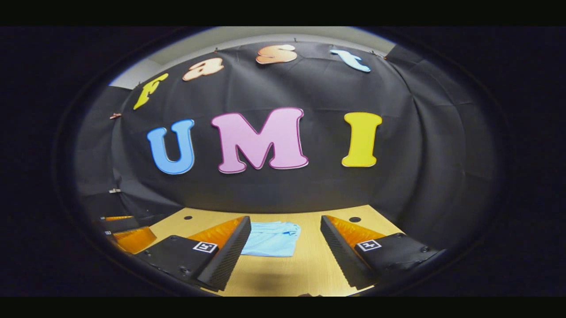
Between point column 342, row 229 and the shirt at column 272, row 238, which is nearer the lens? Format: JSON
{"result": "point column 342, row 229"}
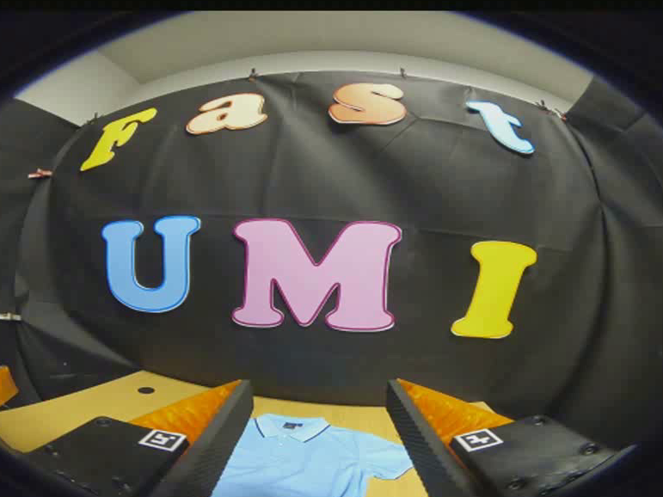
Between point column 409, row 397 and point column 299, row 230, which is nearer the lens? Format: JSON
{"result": "point column 409, row 397"}
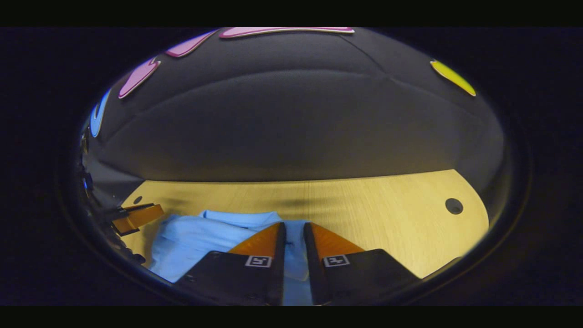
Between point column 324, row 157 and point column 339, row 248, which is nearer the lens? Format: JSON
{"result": "point column 339, row 248"}
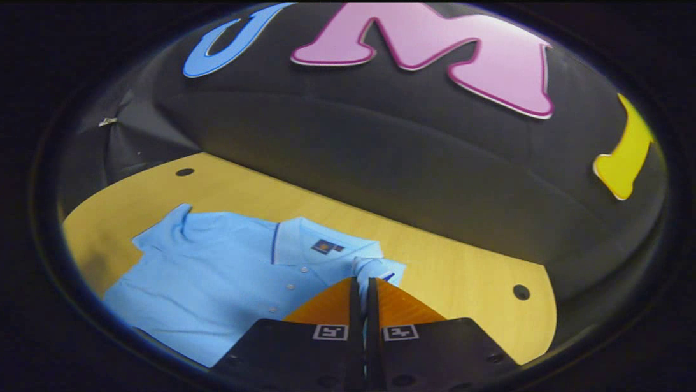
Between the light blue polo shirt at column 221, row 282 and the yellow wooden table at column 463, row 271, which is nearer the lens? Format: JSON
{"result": "light blue polo shirt"}
